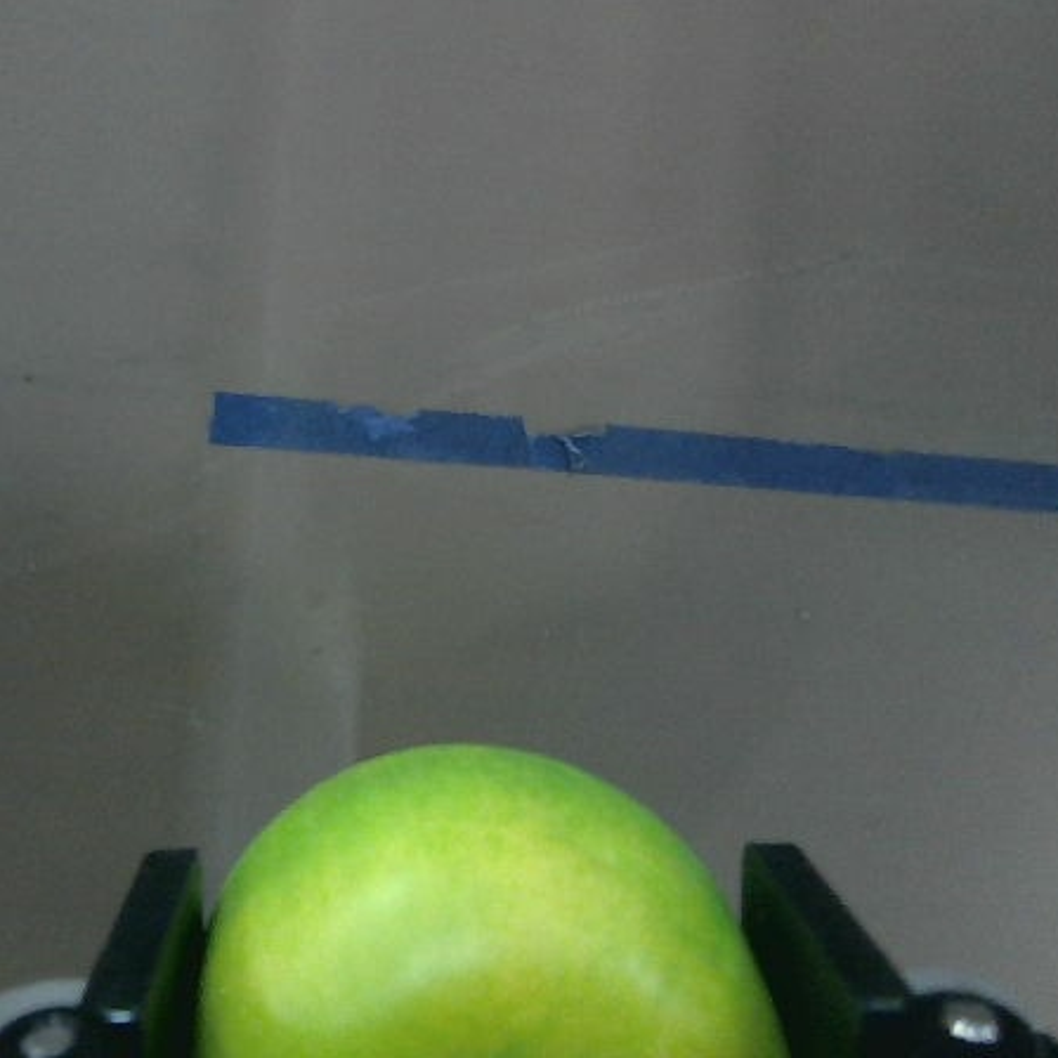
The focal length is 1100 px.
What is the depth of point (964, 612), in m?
0.222
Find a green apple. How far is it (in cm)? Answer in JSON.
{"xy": [456, 898], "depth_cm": 13.6}
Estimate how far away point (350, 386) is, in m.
0.206
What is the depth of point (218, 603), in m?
0.209
